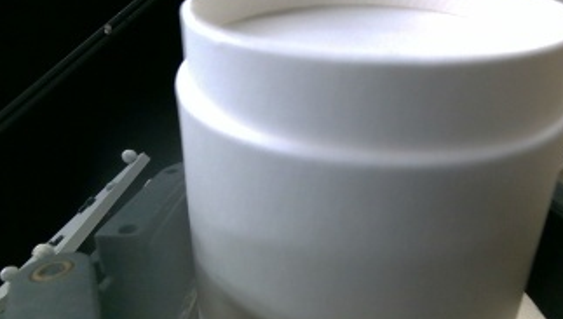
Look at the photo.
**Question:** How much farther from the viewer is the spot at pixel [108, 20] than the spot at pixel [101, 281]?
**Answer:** roughly 110.4 cm

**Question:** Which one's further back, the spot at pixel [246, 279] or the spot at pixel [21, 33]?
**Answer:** the spot at pixel [21, 33]

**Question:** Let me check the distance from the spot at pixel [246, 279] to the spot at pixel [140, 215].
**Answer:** roughly 2.3 cm

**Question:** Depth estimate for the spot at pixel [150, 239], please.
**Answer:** roughly 6.7 cm

